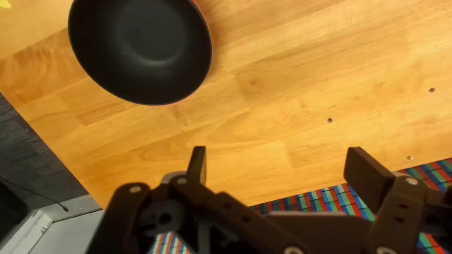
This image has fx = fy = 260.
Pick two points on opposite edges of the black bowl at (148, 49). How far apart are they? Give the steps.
Actual span ≈ 18.0 cm
Edges: (73, 52), (211, 52)
Span in the image = 211 − 73 = 138 px
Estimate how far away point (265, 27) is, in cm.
37.7
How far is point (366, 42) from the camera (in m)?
0.38
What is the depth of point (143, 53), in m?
0.39
